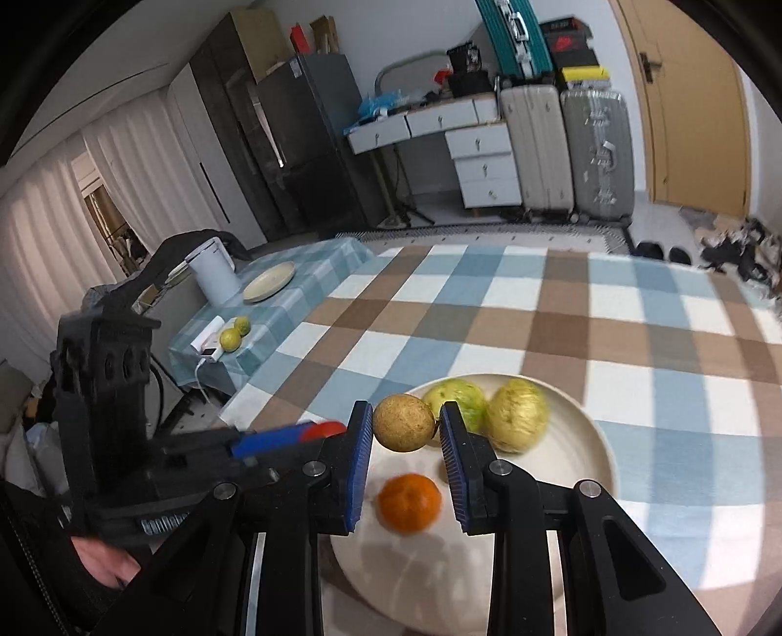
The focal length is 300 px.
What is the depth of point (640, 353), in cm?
22.5
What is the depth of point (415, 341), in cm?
33.9
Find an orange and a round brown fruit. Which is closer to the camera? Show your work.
Orange: pixel (409, 502), depth ≈ 16.9 cm
Round brown fruit: pixel (403, 422), depth ≈ 12.1 cm
Compare the depths: 12.1 < 16.9
Answer: round brown fruit
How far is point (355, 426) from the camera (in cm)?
10.4
